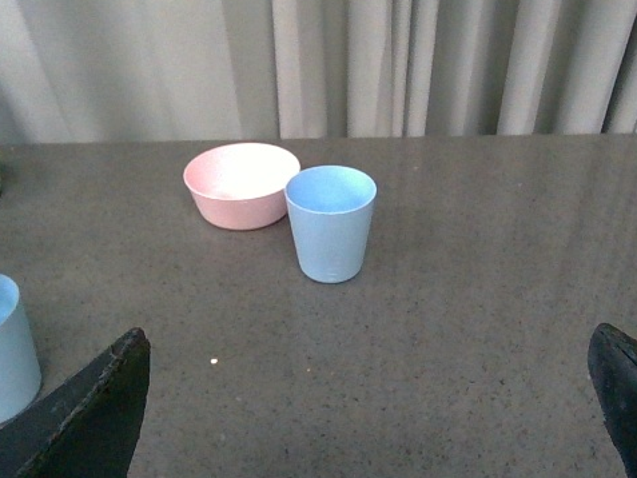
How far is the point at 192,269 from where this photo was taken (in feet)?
1.609

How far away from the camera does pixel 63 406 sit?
77 mm

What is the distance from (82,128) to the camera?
712 millimetres

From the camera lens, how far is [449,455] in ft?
1.096

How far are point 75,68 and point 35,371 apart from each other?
1.437ft

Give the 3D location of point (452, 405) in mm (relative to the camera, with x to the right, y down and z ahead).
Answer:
(91, 113, 365)

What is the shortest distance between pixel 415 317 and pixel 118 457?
1.197ft

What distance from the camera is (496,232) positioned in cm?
53.0

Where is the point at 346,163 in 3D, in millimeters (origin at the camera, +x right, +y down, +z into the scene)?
(35, -94, 655)

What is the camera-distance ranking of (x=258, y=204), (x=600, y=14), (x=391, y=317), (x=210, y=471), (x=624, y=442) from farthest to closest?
(x=600, y=14) → (x=258, y=204) → (x=391, y=317) → (x=210, y=471) → (x=624, y=442)

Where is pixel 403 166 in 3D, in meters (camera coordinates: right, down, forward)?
(0.105, -0.089, 0.647)

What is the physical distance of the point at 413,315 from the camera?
0.436m

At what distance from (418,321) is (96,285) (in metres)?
0.282

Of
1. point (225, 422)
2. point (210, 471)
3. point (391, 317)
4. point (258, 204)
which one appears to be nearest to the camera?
point (210, 471)

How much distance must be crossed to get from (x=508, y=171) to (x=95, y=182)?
491 millimetres

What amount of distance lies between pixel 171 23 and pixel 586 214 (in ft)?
1.708

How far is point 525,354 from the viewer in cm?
40.0

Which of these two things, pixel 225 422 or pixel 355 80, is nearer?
pixel 225 422

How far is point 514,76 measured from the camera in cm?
67.4

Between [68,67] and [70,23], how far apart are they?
0.055 m

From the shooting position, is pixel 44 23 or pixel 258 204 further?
pixel 44 23

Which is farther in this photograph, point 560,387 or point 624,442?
point 560,387

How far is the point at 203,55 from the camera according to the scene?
650mm
